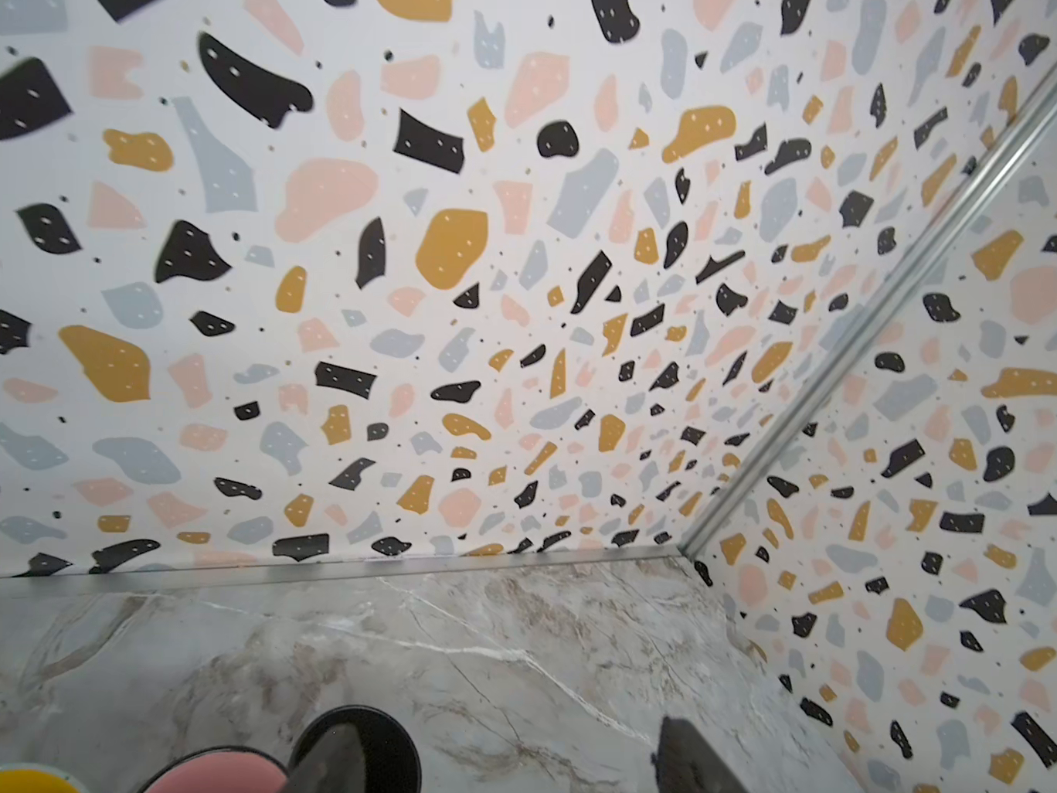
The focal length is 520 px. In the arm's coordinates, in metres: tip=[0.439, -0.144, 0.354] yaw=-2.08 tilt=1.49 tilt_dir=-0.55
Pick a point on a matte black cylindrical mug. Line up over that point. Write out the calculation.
Matte black cylindrical mug: pixel (390, 755)
Where the gripper would land: below the picture
Gap right in the picture ≈ 0.032 m
Gap up in the picture ≈ 0.151 m
Picture right, in the arm's axes = (cos(yaw), sin(yaw)) = (cos(-2.08), sin(-2.08)) = (-0.487, -0.873)
Picture up, in the arm's axes = (-sin(yaw), cos(yaw)) = (0.873, -0.487)
Move = gap right * picture right + gap up * picture up = 0.032 * (-0.487, -0.873) + 0.151 * (0.873, -0.487) = (0.116, -0.101) m
Goal = tip + move = (0.439, -0.144) + (0.116, -0.101) = (0.555, -0.245) m
Length of the move = sqrt(0.116^2 + (-0.101)^2) = 0.154 m
Lined up before moving (within 0.02 m)? 0.154 >= 0.02, so no
